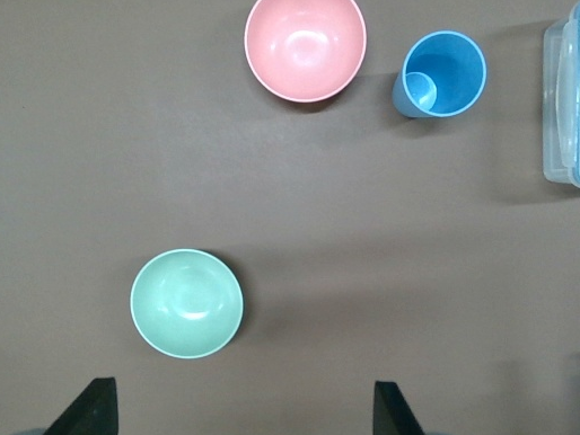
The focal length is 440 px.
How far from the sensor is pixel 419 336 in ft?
1.88

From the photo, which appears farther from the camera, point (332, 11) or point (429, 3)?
point (429, 3)

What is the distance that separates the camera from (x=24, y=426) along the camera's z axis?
22.98 inches

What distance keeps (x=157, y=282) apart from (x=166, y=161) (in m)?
0.15

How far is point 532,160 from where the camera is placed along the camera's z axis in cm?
55.5

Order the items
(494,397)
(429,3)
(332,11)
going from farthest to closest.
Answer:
(494,397) → (429,3) → (332,11)

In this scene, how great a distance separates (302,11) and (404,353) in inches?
17.56

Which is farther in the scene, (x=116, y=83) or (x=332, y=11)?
(x=116, y=83)

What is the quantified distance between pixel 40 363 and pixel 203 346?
0.796 feet

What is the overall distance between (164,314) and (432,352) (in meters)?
0.35

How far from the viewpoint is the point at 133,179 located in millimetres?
557

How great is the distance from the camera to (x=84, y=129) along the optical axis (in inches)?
21.71

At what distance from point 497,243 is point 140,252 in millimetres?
461

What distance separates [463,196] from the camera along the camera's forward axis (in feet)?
1.83

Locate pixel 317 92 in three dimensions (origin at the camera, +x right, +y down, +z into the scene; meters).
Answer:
(0.032, -0.147, 0.520)

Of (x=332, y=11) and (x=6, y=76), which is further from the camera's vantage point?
(x=6, y=76)

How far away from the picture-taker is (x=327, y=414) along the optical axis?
0.58m

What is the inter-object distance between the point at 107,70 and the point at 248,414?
486mm

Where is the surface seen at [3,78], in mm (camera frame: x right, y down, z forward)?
(-364, -177, 546)

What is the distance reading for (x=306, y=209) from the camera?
0.56m

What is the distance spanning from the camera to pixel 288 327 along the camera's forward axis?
1.880 ft

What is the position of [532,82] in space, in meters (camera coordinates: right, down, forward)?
(0.298, -0.166, 0.547)

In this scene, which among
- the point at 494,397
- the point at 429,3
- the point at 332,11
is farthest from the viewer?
the point at 494,397
